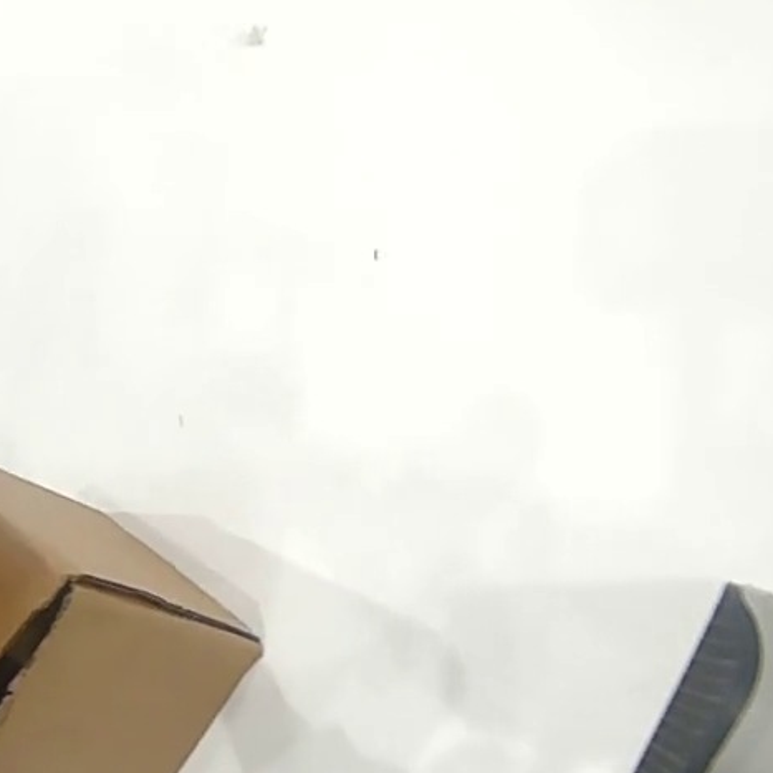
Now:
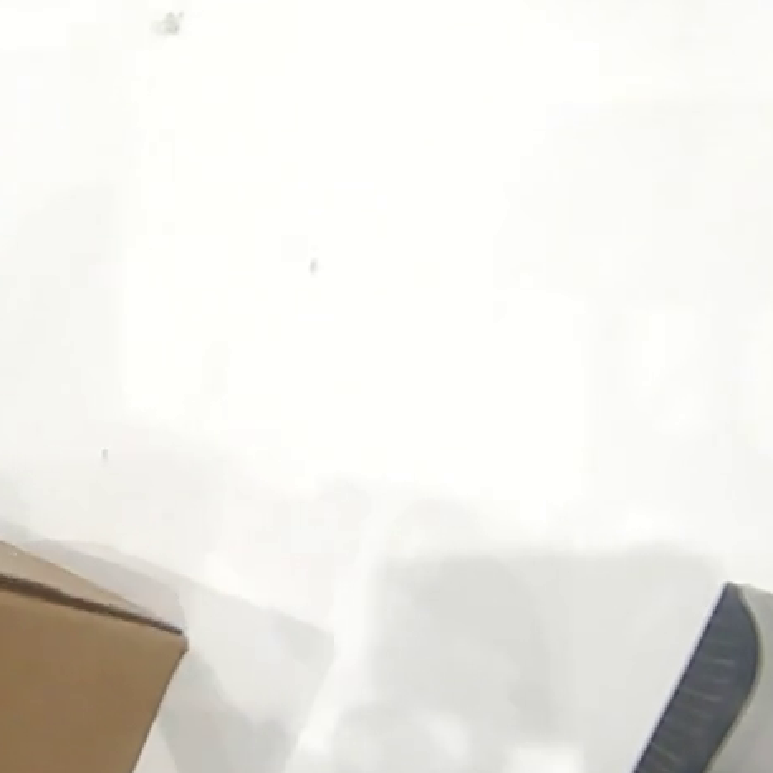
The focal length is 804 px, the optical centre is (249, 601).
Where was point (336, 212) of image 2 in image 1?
[425, 216]
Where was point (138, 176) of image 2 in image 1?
[232, 177]
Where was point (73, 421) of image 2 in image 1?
[160, 408]
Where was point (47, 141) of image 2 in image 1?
[145, 143]
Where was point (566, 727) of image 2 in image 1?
[630, 716]
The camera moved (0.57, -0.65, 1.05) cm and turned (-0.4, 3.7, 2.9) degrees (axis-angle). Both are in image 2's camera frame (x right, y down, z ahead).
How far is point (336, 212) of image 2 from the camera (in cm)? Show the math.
In image 1: (425, 216)
Lens distortion: small
With the camera's turn undone = (425, 216) rotated by (0.4, -3.7, -2.9) degrees = (352, 206)
Disparity in x = 352 - 336 = 16 px
Pixels from centre = 352 - 249 = 103 px
Depth = (focal length * move right - pixels from centre * move ahead) / disparity = (804 * 0.57 - 103 * 1.05) / 16 = (458.28 - 108.15) / 16 = 350.13 / 16 = 21.9 cm
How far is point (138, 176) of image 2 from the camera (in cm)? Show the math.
In image 1: (232, 177)
Lens distortion: too large to triangulate
Estimated depth ~ 24.1 cm
